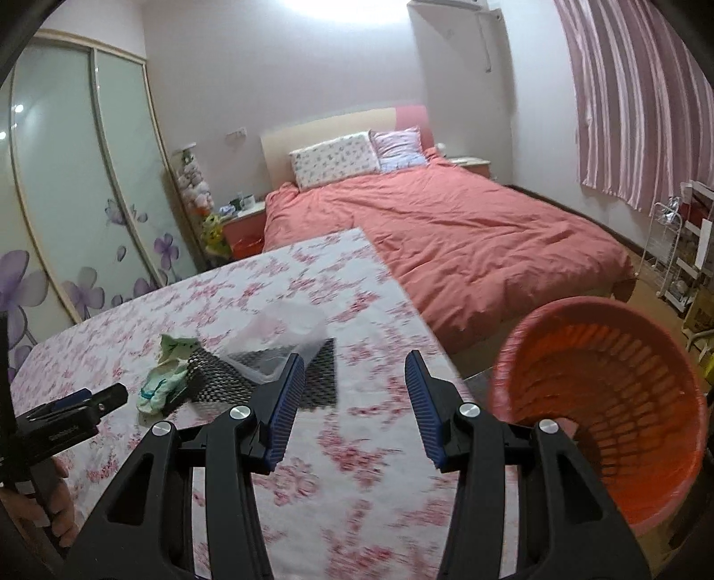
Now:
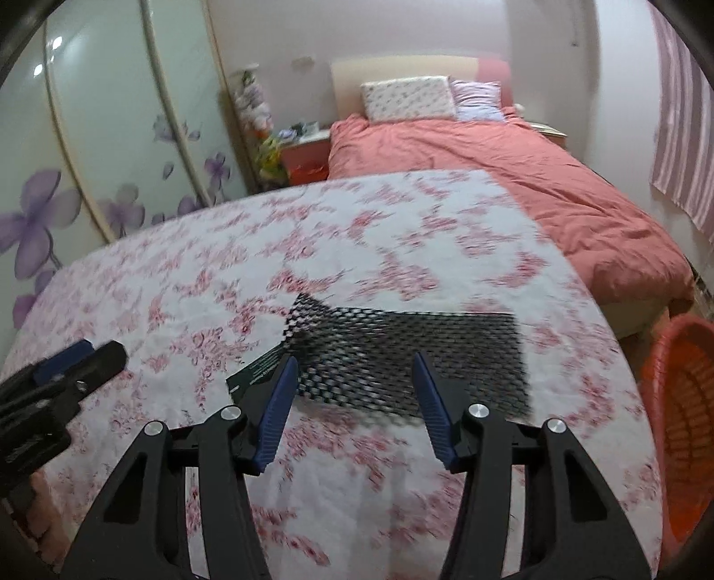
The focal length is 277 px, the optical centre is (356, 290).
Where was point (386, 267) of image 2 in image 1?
[256, 323]
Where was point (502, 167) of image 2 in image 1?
[418, 211]
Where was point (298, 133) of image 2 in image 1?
[236, 207]
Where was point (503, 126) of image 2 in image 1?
[425, 168]
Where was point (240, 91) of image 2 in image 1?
[181, 171]
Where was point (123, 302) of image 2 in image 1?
[94, 367]
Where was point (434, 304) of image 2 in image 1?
[281, 343]
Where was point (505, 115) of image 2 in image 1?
[427, 157]
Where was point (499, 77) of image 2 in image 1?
[417, 121]
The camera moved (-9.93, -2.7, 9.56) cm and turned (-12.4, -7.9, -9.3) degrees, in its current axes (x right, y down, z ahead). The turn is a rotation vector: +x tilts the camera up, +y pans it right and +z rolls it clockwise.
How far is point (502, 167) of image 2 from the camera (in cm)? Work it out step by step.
Match in image 1: (418, 211)
Lens distortion: too large to triangulate
Depth by eye ~ 99.9 cm
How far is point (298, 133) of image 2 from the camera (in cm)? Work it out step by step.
Match in image 1: (236, 207)
Lens distortion: too large to triangulate
Depth by eye ~ 186.8 cm
